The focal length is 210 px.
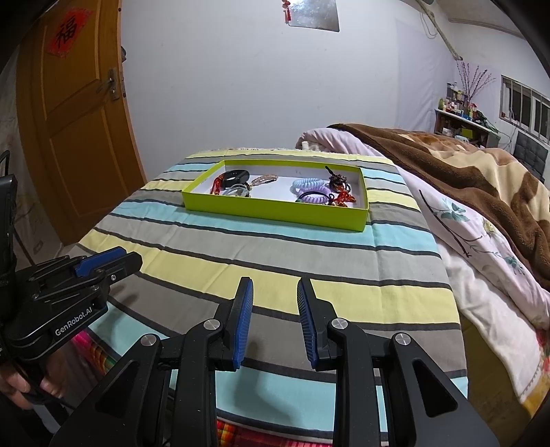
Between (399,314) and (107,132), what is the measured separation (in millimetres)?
1310

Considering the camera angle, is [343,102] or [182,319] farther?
[343,102]

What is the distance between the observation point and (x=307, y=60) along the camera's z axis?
1077 mm

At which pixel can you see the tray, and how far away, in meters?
(275,210), 0.277 meters

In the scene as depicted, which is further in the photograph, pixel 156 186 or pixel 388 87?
pixel 388 87

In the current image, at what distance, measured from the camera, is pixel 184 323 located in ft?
0.556

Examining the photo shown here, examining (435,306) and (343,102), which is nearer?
(435,306)

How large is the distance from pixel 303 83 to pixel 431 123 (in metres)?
1.567

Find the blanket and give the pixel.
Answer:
[457,165]

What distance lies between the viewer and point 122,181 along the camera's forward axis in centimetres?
95.7

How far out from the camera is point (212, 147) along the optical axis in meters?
1.312

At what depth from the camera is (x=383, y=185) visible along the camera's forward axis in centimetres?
34.9

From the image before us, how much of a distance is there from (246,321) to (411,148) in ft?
2.491

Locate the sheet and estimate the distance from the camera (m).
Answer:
(361, 303), 0.179 m

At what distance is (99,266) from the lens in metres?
0.125

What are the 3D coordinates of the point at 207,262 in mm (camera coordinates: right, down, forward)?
(-77, 36, 236)

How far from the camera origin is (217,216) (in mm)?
307

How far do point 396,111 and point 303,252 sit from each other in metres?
1.946

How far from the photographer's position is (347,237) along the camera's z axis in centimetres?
25.3

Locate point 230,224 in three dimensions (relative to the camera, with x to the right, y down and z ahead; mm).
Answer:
(-60, -9, 290)
